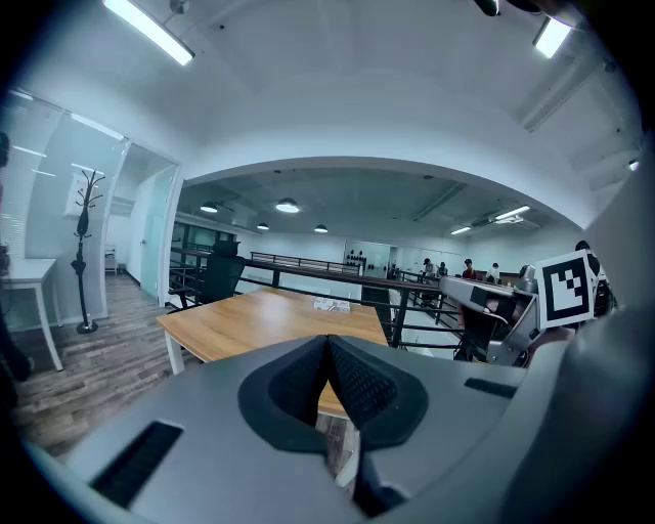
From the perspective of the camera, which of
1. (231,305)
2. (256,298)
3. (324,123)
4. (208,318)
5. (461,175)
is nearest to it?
(208,318)

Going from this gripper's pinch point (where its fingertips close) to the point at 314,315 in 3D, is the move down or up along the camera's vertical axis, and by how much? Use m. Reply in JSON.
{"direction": "down", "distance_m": 0.302}

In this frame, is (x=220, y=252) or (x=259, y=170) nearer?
(x=220, y=252)

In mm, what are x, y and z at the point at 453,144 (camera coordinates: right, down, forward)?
(1450, -1346, 1242)

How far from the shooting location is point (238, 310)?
2.709 feet

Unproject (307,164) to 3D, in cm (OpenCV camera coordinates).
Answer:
(-25.2, -117.0, 168.7)

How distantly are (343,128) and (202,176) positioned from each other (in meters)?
2.304

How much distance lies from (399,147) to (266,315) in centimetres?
197.5

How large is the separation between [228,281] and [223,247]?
1.299 ft

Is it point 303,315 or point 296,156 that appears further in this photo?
point 296,156

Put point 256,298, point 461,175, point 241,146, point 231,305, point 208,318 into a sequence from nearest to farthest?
point 208,318, point 231,305, point 256,298, point 461,175, point 241,146

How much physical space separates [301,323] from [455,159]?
7.224ft

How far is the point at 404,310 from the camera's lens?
4.606 ft

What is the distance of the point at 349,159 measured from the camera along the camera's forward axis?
1.508m

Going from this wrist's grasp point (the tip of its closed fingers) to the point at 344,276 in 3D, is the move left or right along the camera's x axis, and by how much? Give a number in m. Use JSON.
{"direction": "right", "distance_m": 0.147}

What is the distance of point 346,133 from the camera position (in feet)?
4.842

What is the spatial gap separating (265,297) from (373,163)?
5.686 ft

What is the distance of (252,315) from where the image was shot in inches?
31.66

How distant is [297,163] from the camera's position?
167.0cm

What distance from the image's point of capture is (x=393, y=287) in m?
1.406

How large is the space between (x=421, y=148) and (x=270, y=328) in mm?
2116

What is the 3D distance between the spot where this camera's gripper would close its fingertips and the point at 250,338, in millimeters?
668

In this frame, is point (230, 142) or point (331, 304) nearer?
point (331, 304)

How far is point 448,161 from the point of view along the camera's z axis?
4.140 ft

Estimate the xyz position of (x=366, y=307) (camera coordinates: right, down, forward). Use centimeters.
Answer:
(33.8, 41.2, 130.9)

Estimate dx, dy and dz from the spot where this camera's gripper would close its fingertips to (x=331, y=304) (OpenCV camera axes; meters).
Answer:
(0.012, 0.275, 1.028)

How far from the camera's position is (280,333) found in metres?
0.706
